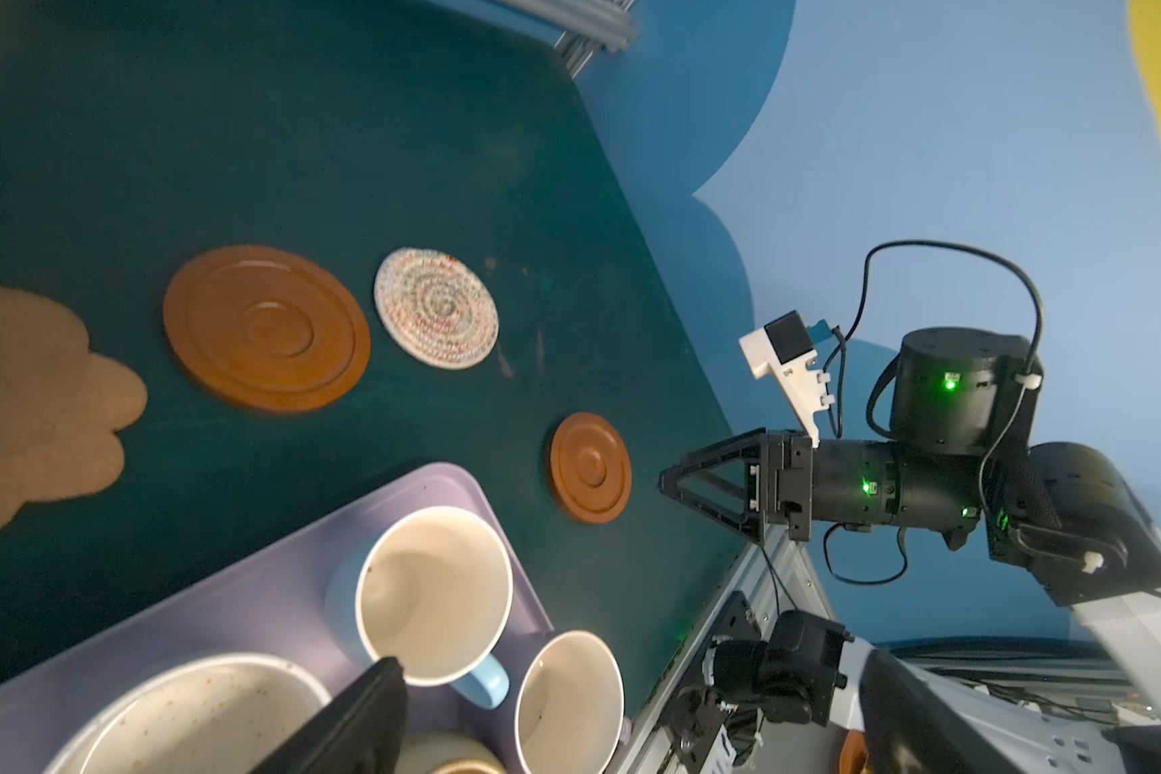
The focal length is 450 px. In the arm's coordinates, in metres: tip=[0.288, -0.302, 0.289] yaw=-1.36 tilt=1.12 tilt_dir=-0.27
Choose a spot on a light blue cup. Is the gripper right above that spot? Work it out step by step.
Light blue cup: at (420, 590)
Going straight down, the gripper lands at: (309, 662)
Offset right in the image ≈ 0.055 m
Offset up in the image ≈ 0.041 m
Image right, in the arm's axes = (cos(yaw), sin(yaw)) = (cos(-1.36), sin(-1.36)) = (0.209, -0.978)
Image up, in the arm's axes = (-sin(yaw), cos(yaw)) = (0.978, 0.209)
Move = offset right × image right + offset up × image up = 0.055 × (0.209, -0.978) + 0.041 × (0.978, 0.209) = (0.052, -0.045) m
Target = tip + move = (0.288, -0.302) + (0.052, -0.045) = (0.340, -0.347) m
Length of the move = √(0.052² + (-0.045)²) = 0.069 m
Lined up (within 0.02 m)? 0.069 ≥ 0.02, so no
